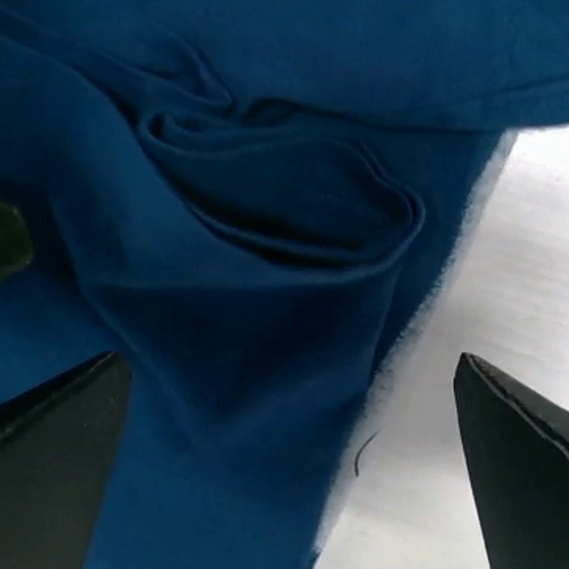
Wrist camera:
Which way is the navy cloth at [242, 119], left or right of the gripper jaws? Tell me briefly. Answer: Left, as far as I can tell.
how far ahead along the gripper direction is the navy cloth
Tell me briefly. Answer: Something like 7 centimetres.
